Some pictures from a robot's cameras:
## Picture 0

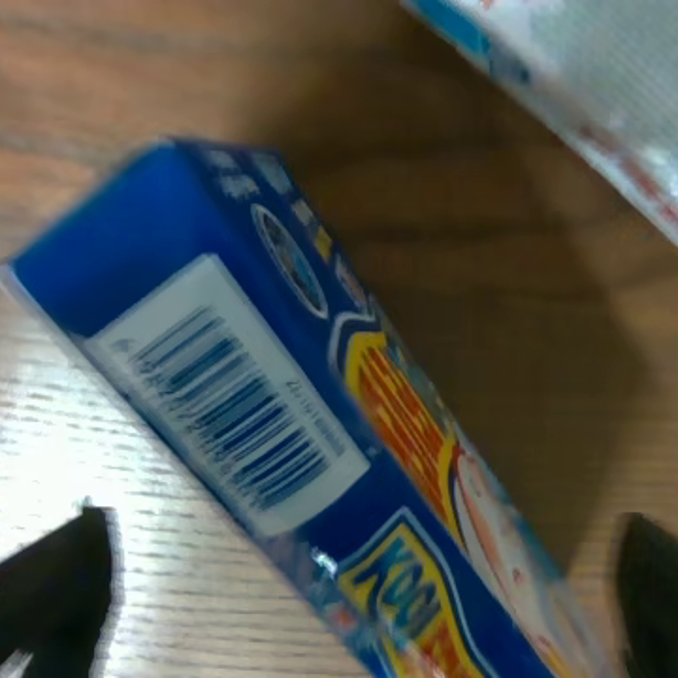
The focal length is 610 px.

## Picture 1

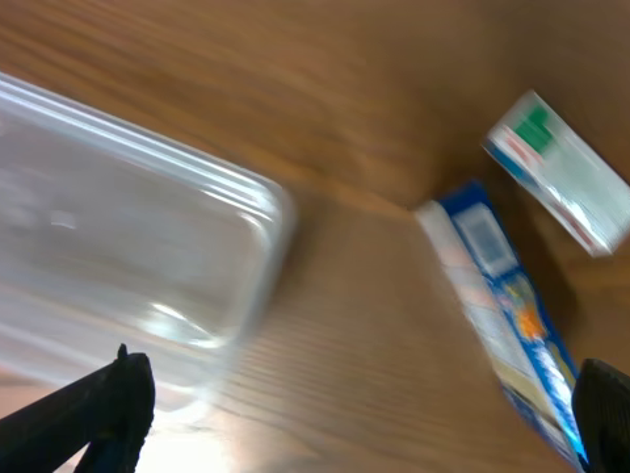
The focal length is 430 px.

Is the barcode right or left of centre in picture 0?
left

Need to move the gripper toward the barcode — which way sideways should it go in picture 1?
right

